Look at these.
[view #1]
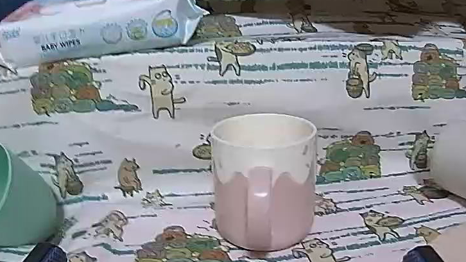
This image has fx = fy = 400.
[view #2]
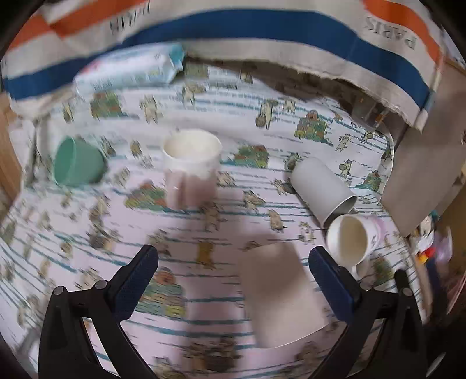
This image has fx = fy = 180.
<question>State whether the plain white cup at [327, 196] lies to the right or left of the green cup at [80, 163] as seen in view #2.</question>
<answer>right</answer>
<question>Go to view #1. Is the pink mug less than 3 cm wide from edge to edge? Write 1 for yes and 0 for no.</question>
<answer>0</answer>
